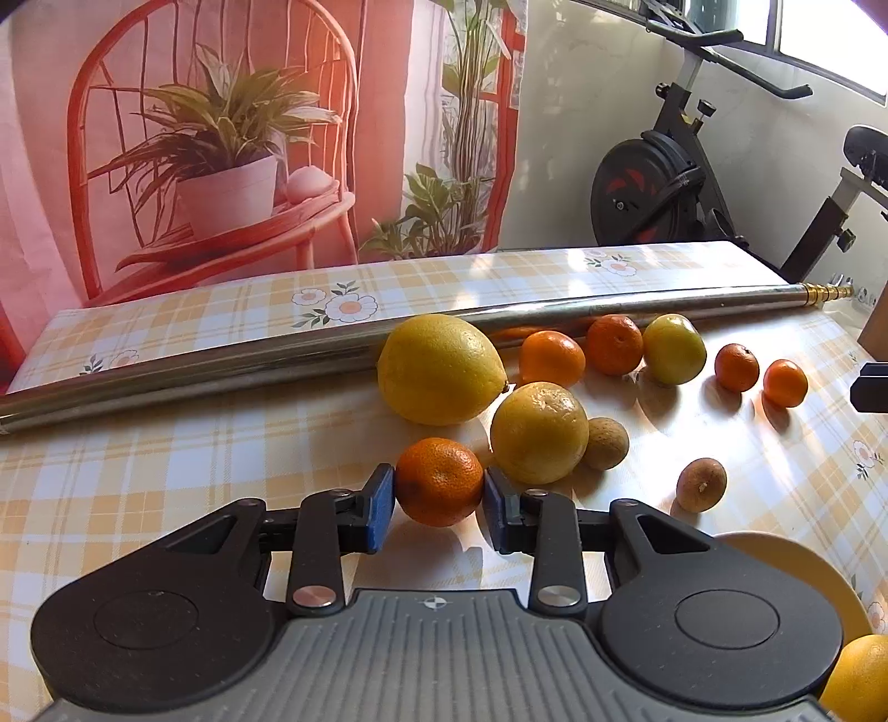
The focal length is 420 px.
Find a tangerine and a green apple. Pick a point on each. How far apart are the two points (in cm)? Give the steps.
Tangerine: at (440, 481), depth ≈ 14.0 cm
Green apple: at (673, 349), depth ≈ 23.0 cm
Offset across the image ≈ 15.6 cm
Depth offset = 23.0 − 14.0 = 9.0 cm
Straight-line distance = √(offset across the image² + depth offset²) = √(15.6² + 9.0²) = 18.0 cm
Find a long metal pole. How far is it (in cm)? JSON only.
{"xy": [278, 361], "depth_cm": 21.8}
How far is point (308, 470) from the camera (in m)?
0.19
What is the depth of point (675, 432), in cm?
22.1
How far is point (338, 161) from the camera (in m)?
0.55
